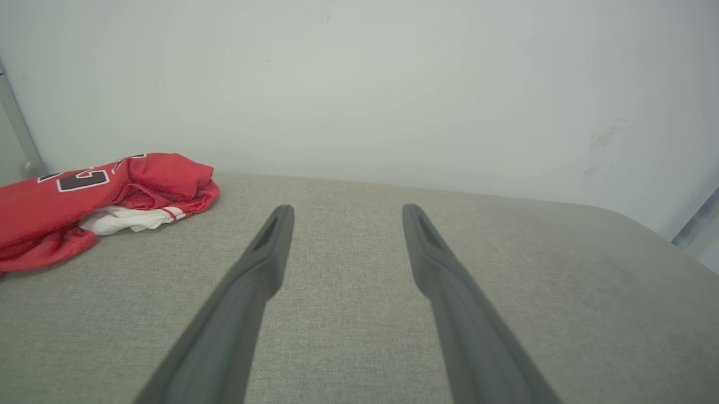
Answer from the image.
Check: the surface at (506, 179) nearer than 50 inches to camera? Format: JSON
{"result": true}
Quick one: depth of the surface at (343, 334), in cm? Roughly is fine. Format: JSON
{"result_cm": 23}
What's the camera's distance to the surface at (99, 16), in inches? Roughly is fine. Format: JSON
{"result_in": 19}
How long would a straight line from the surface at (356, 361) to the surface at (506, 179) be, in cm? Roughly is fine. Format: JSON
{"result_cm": 66}
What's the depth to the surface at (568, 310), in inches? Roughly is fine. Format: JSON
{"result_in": 11}
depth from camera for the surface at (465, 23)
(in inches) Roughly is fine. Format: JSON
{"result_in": 21}
